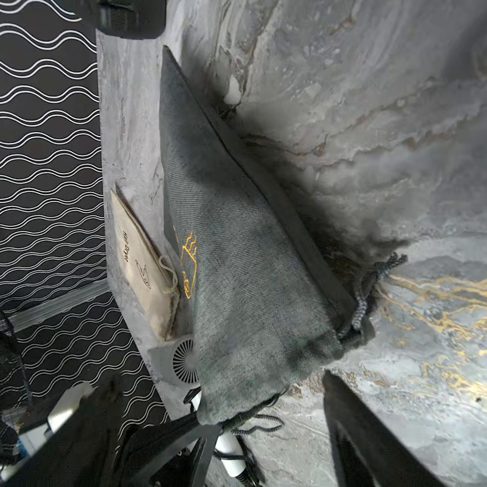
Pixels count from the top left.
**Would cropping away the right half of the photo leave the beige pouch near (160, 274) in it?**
Yes

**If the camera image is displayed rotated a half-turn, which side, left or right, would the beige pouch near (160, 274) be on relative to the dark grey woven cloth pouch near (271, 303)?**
Right

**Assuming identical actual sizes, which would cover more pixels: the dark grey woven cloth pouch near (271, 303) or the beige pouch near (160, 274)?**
The dark grey woven cloth pouch

